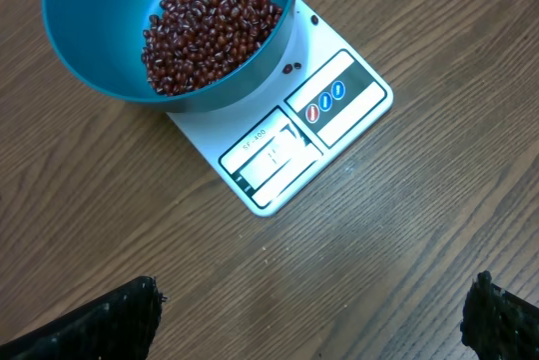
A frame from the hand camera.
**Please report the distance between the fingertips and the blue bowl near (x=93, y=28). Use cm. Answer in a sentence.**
From the fingertips, the distance to the blue bowl near (x=93, y=28) comes to 25.7 cm.

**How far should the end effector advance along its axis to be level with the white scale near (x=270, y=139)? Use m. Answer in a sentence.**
In the pointing direction, the distance still to close between the jaws and the white scale near (x=270, y=139) is 0.182 m.

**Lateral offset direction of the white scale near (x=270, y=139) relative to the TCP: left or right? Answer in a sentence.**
Horizontally, the white scale near (x=270, y=139) is offset from the gripper to the left.

